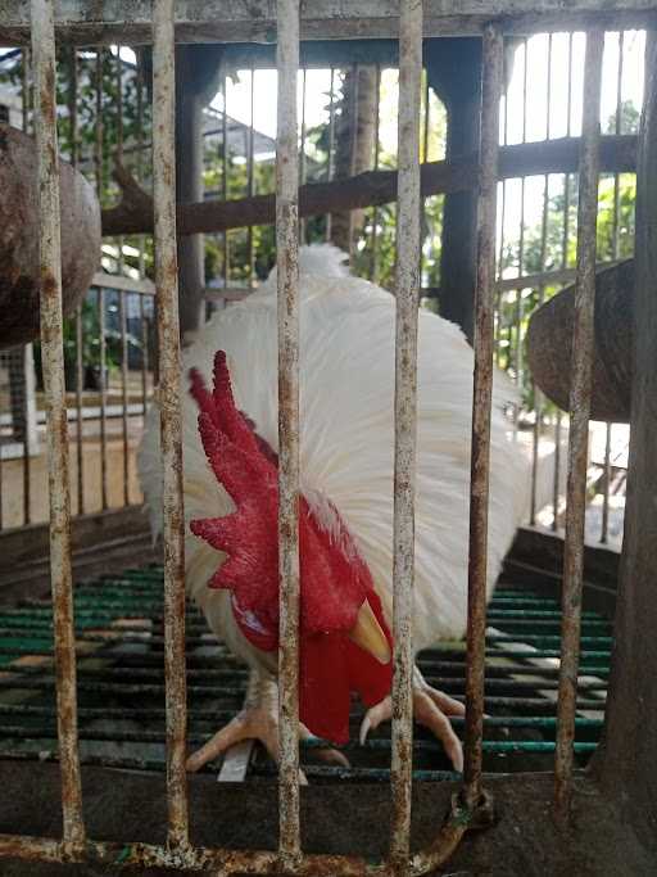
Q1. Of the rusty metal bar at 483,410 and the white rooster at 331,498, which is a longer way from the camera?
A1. That's the white rooster.

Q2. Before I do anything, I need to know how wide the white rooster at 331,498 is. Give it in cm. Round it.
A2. Roughly 19 centimetres.

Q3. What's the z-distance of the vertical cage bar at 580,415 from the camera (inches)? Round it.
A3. That's 15 inches.

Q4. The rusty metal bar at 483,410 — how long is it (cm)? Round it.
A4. Best guess, 29 centimetres.

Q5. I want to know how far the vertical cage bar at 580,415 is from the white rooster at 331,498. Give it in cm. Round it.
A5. About 14 centimetres apart.

